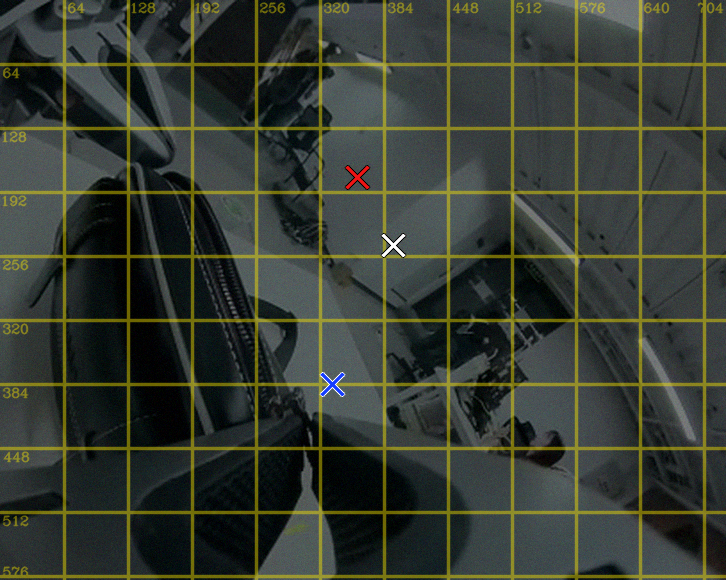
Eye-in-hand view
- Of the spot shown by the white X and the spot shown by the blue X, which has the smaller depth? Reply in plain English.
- Going with the spot shown by the blue X.
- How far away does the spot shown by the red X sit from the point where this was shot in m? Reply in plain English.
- 3.65 m.
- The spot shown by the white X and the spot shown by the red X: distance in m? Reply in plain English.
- About 1.09 m, straight-line.
